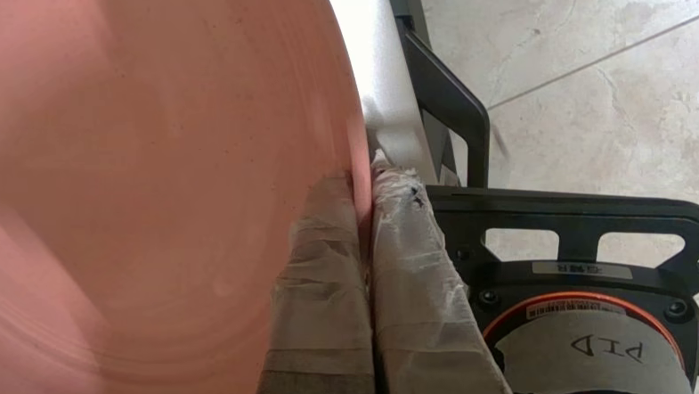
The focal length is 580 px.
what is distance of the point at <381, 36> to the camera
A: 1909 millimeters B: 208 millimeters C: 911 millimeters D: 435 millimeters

D: 435 millimeters

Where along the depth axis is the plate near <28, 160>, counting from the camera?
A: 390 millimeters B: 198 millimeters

B: 198 millimeters

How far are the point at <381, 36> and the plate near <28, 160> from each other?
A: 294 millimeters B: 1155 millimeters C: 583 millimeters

A: 294 millimeters

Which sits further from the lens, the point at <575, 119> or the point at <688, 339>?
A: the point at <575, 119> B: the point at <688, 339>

A: the point at <575, 119>

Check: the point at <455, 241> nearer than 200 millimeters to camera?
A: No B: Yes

A: No

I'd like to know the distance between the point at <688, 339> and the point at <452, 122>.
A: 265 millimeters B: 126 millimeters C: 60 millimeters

A: 265 millimeters

